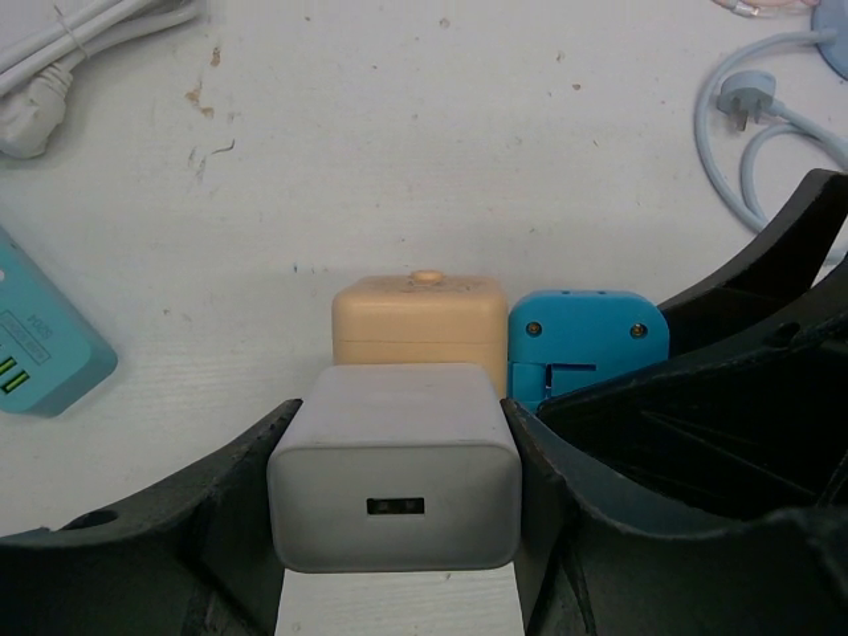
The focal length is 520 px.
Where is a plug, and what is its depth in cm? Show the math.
Position in the image: (746, 96)
Endpoints: (730, 77), (765, 111)
Apparent size = √((765 − 730)² + (111 − 77)²) = 49 px
Physical size ≈ 3.8 cm
Depth = focal length × physical size ÷ apparent size = 520 × 3.8 ÷ 49 = 40.3 cm
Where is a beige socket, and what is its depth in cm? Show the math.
Position in the image: (422, 317)
Endpoints: (332, 317), (506, 338)
Apparent size = √((506 − 332)² + (338 − 317)²) = 175 px
Physical size ≈ 5.5 cm
Depth = focal length × physical size ÷ apparent size = 520 × 5.5 ÷ 175 = 16.3 cm
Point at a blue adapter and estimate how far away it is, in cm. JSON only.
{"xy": [54, 357], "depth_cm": 25.4}
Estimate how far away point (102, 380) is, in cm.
28.2
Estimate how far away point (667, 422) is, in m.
0.157
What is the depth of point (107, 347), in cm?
28.3
